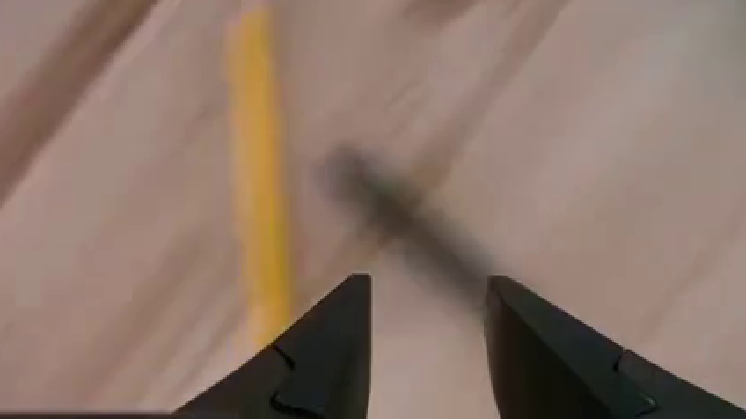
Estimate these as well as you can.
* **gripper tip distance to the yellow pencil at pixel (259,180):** 80 millimetres.
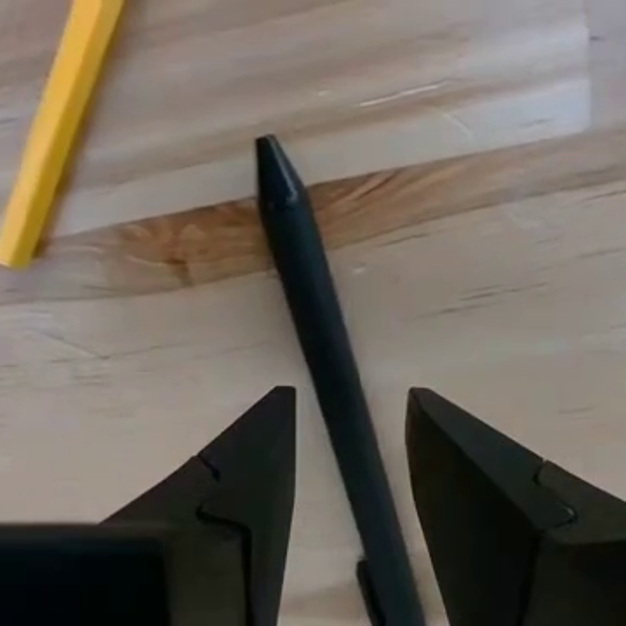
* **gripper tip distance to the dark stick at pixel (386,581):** 54 millimetres.
